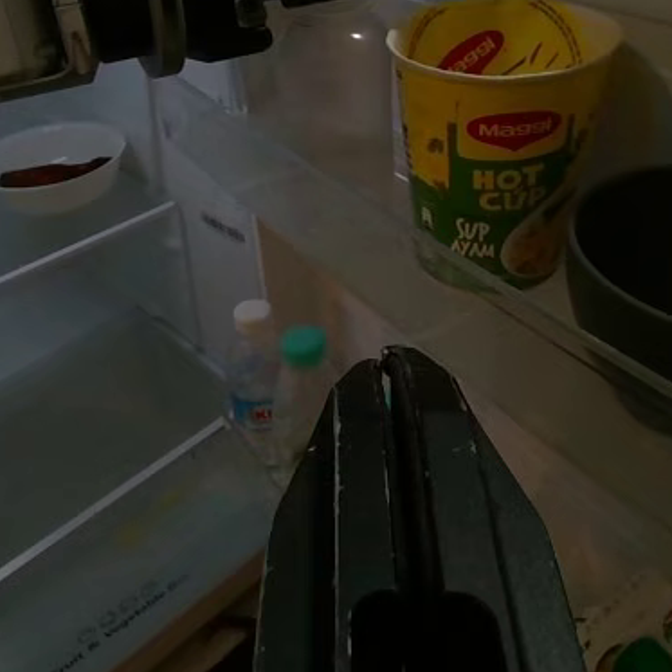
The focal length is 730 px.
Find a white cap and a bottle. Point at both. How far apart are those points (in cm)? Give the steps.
White cap: at (253, 312), depth ~ 50.6 cm
Bottle: at (253, 361), depth ~ 50.5 cm
Gap across the image ~ 3.4 cm
Depth gap = 50.6 - 50.5 = 0.1 cm
Straight-line distance = sqrt(gap across the image**2 + depth gap**2) = sqrt(3.4**2 + 0.1**2) = 3.4 cm
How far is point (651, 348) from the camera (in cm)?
19.6
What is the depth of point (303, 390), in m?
0.471
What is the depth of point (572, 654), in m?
0.064
